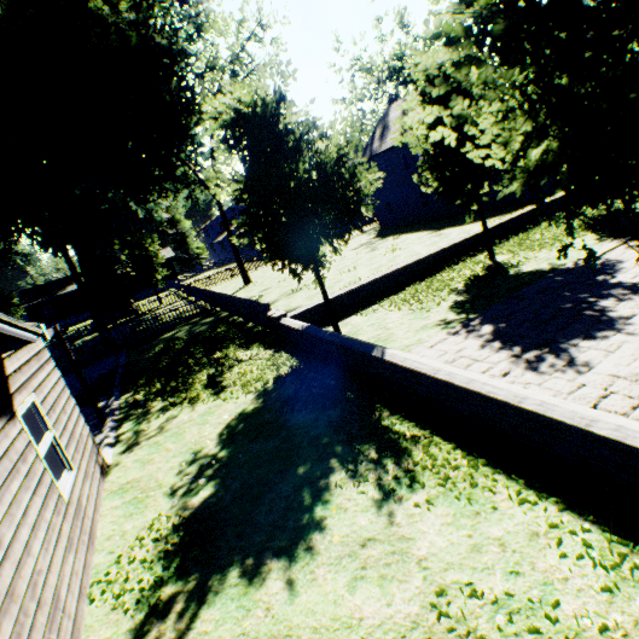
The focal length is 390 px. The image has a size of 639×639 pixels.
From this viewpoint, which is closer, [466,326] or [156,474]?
[156,474]

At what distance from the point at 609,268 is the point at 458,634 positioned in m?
10.1

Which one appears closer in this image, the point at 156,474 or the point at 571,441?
the point at 571,441

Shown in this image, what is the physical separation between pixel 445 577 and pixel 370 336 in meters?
7.52

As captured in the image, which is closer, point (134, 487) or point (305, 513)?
point (305, 513)

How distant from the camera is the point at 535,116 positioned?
9.57 ft

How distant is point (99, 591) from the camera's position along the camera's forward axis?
5389 mm

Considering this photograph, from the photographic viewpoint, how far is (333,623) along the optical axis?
399cm

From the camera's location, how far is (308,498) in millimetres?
5791

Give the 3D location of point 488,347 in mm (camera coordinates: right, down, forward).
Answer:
(3599, 570, 8351)

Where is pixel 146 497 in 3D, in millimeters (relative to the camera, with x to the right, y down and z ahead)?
(-3181, 3245, 7181)

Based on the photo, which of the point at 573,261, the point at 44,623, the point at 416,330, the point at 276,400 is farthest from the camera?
the point at 573,261

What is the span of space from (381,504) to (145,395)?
9.82m

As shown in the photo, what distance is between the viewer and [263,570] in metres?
4.85

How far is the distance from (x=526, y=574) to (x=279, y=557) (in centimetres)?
277

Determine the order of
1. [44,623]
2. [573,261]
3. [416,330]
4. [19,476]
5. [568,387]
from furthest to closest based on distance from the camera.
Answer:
[573,261] → [416,330] → [568,387] → [19,476] → [44,623]

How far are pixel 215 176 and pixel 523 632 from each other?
35.3ft

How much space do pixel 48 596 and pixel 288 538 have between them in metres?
2.77

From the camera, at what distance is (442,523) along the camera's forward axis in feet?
15.3

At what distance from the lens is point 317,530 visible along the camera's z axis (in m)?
5.17

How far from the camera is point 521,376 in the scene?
22.8 feet

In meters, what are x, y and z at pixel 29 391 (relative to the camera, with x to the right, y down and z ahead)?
(-4.74, 1.17, 6.27)

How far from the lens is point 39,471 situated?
5.45m
